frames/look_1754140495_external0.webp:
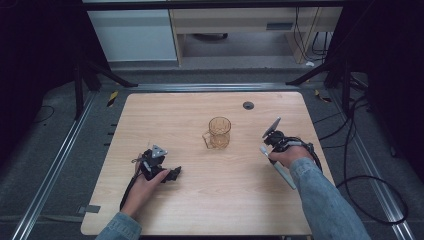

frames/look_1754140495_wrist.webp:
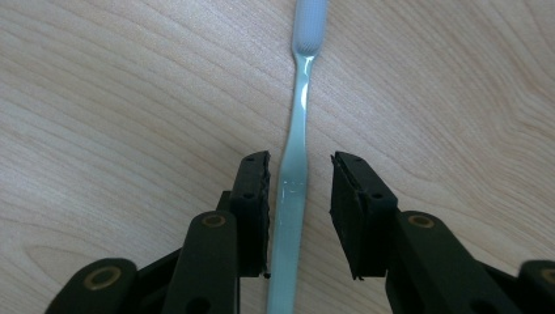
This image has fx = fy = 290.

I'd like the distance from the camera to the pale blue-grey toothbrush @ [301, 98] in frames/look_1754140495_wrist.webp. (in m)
Approx. 0.124 m.
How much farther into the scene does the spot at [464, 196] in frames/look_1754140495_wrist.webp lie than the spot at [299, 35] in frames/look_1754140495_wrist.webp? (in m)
Approx. 0.024 m.
